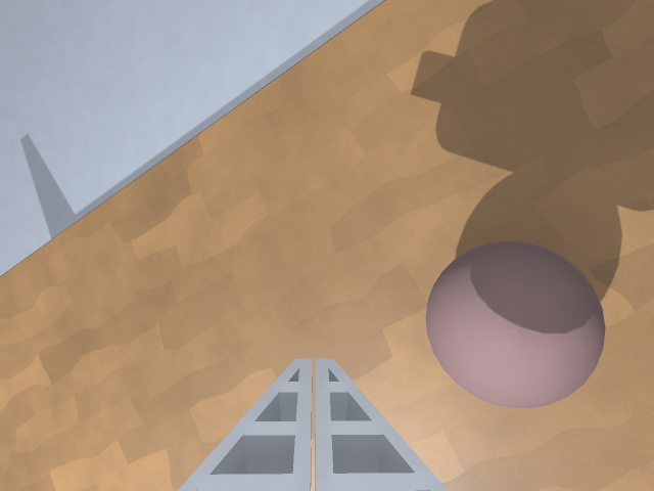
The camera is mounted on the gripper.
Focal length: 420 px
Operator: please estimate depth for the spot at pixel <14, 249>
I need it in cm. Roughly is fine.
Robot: Around 148 cm
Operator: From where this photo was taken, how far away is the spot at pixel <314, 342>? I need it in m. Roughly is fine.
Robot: Around 0.24 m
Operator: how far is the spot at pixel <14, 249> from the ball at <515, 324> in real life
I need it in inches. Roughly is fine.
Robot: Around 69 in
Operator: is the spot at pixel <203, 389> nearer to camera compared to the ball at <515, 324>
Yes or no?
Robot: No
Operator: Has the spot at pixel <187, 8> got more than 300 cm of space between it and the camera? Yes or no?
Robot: No
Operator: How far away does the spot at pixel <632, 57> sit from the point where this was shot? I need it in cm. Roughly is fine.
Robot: Around 19 cm
